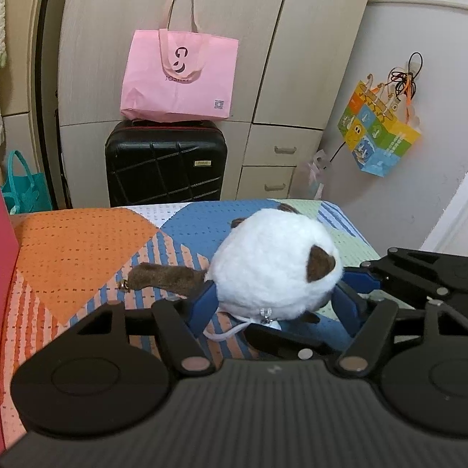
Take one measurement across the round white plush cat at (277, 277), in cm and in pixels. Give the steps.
Real span ≈ 6.7 cm
Endpoints: (248, 217), (297, 317)
Span in the image = √((297 − 248)² + (317 − 217)²) = 111 px
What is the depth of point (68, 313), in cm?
13.8
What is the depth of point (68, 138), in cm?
67.3
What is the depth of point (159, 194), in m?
0.723
